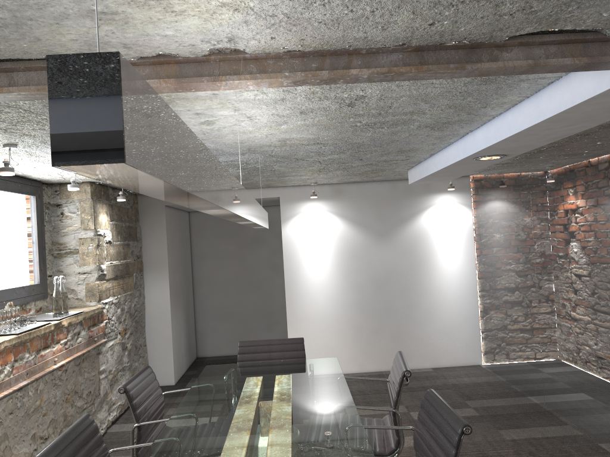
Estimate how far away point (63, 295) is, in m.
3.968
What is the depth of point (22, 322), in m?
3.463
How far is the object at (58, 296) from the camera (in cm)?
391.2
